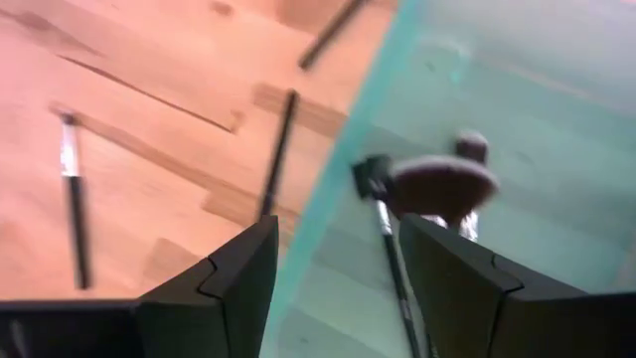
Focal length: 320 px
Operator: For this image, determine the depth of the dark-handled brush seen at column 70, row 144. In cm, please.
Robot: 24.9cm
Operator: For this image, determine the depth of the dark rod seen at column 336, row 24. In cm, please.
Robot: 22.8cm
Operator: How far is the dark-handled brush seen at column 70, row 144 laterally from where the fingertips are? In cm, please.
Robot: left: 20.2cm
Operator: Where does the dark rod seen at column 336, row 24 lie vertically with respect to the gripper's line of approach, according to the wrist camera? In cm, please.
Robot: up: 7.7cm
